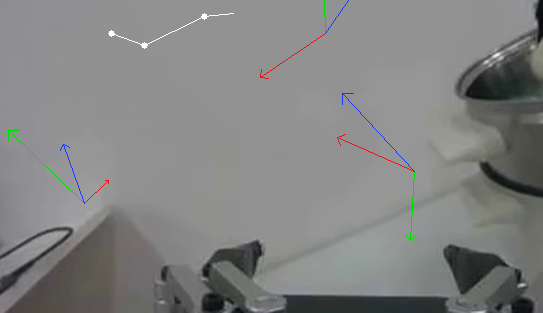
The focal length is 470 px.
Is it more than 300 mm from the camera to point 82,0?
yes
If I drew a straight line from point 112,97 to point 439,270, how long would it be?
519 mm
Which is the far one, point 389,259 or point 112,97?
point 112,97
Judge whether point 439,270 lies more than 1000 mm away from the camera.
no
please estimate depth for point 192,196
755 mm
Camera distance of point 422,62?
660 mm
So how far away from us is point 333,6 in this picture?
654 mm
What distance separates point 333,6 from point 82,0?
354 mm
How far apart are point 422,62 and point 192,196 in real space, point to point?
405 mm
